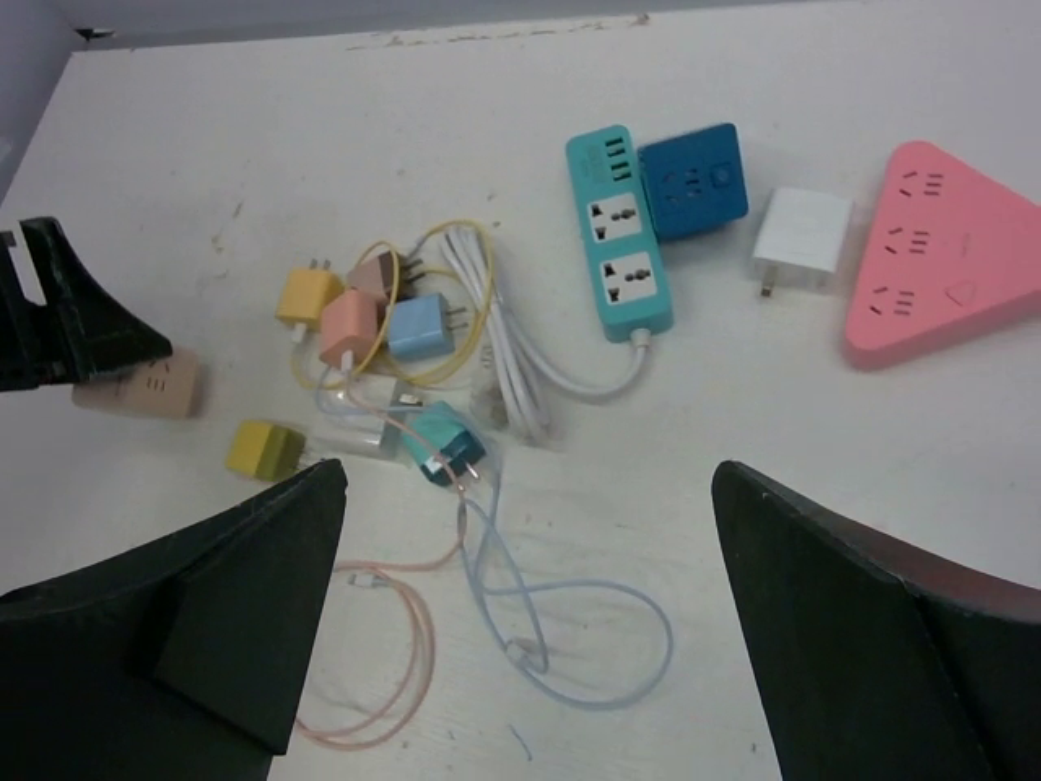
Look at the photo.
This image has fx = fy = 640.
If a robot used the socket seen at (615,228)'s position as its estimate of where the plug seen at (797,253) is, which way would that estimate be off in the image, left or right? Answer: Left
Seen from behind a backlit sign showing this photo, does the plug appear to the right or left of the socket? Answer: Left
